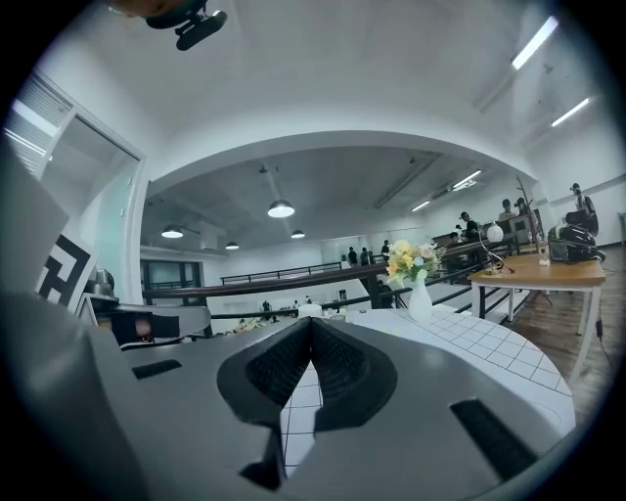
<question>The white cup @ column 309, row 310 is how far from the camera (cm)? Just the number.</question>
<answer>47.1</answer>
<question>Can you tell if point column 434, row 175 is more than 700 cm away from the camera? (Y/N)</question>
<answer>N.</answer>
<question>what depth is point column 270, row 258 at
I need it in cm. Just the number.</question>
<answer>555.8</answer>
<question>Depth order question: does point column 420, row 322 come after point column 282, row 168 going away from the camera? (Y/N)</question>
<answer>N.</answer>
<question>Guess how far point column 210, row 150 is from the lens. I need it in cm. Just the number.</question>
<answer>106.6</answer>
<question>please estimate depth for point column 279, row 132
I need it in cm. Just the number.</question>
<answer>107.3</answer>
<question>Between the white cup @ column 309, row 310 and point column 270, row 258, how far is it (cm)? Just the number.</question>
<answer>535.2</answer>
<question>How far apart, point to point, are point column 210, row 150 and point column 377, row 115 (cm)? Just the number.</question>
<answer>163.5</answer>
